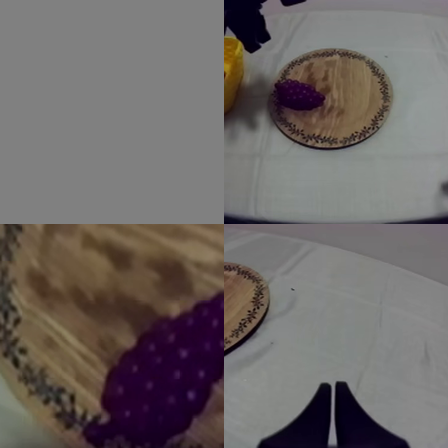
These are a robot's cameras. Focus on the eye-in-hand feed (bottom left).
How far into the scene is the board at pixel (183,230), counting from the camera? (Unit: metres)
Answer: 0.368 metres from the camera.
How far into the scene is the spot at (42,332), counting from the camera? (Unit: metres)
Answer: 0.389 metres from the camera.
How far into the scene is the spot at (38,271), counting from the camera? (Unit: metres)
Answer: 0.390 metres from the camera.
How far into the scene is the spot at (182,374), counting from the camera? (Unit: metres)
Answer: 0.349 metres from the camera.
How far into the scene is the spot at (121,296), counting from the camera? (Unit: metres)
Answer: 0.378 metres from the camera.
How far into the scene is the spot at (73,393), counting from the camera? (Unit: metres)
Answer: 0.382 metres from the camera.
